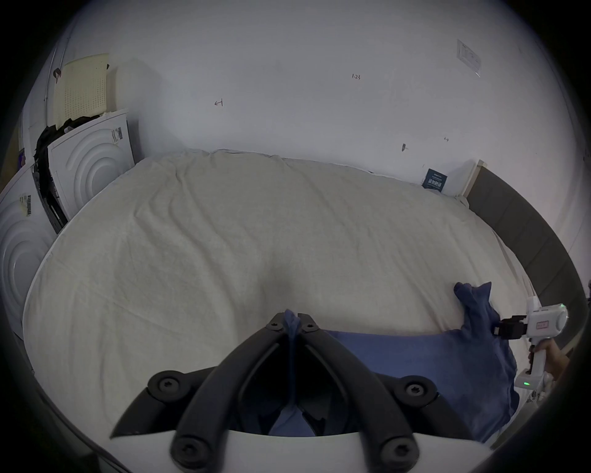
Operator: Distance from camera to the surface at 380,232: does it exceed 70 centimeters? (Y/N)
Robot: N.
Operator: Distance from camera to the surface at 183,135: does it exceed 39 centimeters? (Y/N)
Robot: Y.
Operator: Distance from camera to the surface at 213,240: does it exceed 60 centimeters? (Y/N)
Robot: N.
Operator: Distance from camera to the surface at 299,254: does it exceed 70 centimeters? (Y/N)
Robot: N.
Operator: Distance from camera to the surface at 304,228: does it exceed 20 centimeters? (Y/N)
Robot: Y.
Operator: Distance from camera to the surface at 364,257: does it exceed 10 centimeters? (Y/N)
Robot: Y.
